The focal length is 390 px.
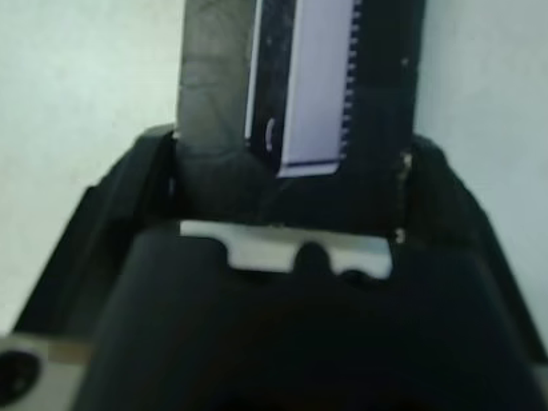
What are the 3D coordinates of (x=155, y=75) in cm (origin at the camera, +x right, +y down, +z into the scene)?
(-4.5, -5.0, 14.7)

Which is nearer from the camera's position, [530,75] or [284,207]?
[284,207]

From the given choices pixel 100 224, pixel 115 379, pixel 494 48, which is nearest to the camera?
pixel 115 379

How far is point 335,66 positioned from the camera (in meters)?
0.09

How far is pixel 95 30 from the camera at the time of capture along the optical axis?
0.15m

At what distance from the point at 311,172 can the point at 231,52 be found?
35 mm

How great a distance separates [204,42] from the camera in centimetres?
9.3

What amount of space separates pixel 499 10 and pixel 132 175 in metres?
0.14

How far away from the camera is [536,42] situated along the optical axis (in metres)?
0.13

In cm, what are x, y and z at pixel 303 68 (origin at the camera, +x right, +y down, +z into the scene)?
(0.7, -3.2, 9.0)

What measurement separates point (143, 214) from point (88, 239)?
1.1 centimetres

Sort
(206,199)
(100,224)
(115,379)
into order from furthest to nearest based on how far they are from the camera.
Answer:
(206,199) > (100,224) > (115,379)

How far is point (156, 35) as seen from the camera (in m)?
0.15

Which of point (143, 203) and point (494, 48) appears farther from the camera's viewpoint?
point (494, 48)

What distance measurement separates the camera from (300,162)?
3.66 inches

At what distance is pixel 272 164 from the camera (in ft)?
0.31

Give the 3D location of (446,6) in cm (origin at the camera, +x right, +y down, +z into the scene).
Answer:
(6.1, -7.1, 13.2)

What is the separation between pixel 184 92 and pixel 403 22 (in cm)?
5.5

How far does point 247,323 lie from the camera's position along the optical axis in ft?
0.16

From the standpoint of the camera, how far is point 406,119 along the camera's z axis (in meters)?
0.09

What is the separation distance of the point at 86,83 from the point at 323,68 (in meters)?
0.10

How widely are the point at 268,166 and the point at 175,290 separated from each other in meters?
0.05

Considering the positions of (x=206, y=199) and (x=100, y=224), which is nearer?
(x=100, y=224)
